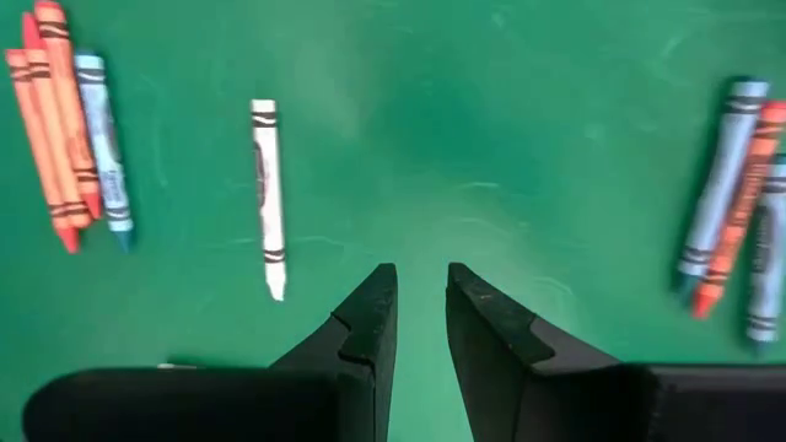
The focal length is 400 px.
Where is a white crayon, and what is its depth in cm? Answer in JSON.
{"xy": [263, 106], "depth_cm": 16.6}
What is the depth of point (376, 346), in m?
0.064
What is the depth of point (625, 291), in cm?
17.8
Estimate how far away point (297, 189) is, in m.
0.180
